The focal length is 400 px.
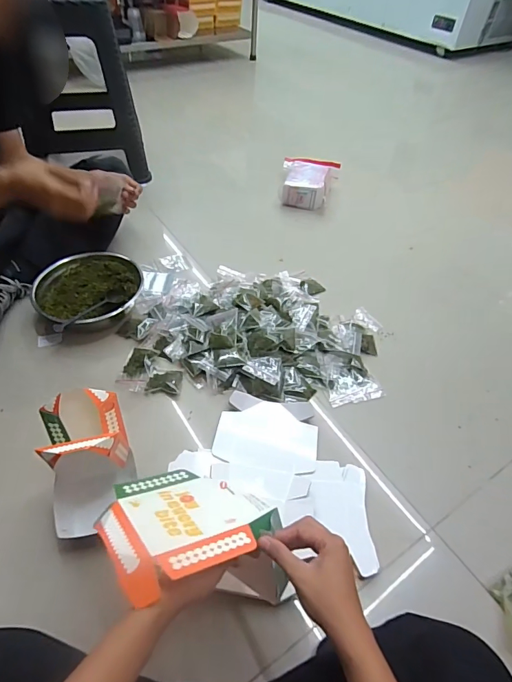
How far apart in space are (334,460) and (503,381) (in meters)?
0.397

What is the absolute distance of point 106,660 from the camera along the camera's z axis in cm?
32.8

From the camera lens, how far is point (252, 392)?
0.779 meters

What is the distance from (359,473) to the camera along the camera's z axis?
27.02 inches

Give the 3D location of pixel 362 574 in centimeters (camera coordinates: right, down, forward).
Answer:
(15.2, 33.4, 57.8)

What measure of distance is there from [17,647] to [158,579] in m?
0.115

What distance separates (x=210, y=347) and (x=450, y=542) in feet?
1.726

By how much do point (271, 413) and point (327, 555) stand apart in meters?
0.364

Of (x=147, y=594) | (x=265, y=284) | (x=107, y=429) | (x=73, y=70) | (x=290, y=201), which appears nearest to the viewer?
(x=147, y=594)

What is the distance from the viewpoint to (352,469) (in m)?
0.689

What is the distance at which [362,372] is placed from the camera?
0.828m

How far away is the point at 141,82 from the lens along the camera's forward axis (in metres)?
2.314

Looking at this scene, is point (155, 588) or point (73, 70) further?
point (73, 70)

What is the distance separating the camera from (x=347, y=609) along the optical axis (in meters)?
0.372

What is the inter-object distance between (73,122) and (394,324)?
1.261 meters

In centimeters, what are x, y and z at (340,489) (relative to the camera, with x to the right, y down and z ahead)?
(13.9, 24.3, 66.3)

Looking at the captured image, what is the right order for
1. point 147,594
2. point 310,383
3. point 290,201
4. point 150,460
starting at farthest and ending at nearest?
point 290,201 → point 310,383 → point 150,460 → point 147,594

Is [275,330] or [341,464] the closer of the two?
[341,464]

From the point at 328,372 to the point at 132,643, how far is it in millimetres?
575

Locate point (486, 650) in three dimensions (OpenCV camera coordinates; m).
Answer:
(0.223, 0.300, 0.392)

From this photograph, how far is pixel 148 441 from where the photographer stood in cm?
71.8

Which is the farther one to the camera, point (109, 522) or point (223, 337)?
point (223, 337)

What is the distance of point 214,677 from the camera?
504 millimetres
